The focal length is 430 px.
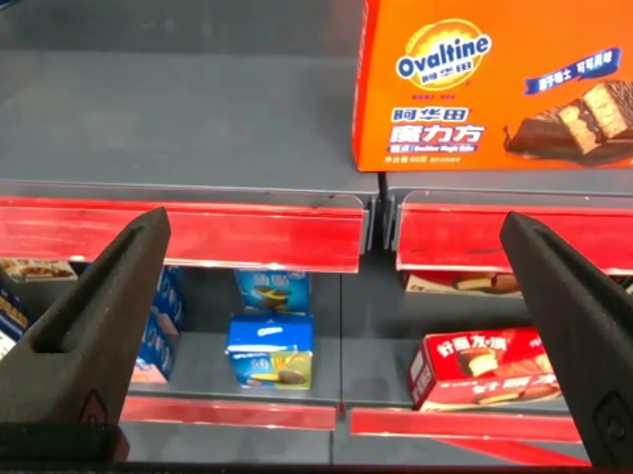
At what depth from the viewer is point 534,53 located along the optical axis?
0.630ft

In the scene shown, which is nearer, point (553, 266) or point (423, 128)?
point (553, 266)

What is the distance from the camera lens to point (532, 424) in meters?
0.577

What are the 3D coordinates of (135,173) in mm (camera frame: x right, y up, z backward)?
(-108, 38, -254)

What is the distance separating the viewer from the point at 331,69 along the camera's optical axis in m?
0.322

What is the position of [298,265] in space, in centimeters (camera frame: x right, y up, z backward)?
(-1.1, -1.7, -25.5)

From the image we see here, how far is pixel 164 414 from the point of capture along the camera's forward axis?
594 mm

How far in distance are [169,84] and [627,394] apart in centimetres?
31.6

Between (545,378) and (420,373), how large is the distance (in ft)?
0.466

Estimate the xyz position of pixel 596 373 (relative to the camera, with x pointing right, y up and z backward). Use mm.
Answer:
(54, -26, -84)

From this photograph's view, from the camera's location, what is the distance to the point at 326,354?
0.623 m

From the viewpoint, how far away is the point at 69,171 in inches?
10.01

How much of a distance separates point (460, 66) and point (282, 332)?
0.367 m

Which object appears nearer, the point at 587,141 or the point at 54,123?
the point at 587,141

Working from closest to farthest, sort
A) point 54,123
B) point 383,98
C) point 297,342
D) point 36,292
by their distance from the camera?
point 383,98
point 54,123
point 297,342
point 36,292

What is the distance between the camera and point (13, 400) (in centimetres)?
6.6

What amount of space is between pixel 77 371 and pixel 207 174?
0.630 ft

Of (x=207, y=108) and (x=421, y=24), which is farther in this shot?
(x=207, y=108)

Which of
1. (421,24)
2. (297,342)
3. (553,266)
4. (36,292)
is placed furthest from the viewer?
(36,292)

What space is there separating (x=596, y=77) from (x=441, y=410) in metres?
0.478

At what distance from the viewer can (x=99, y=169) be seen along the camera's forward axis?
0.840 feet

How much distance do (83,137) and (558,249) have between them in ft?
0.909

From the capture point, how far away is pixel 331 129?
0.278 m
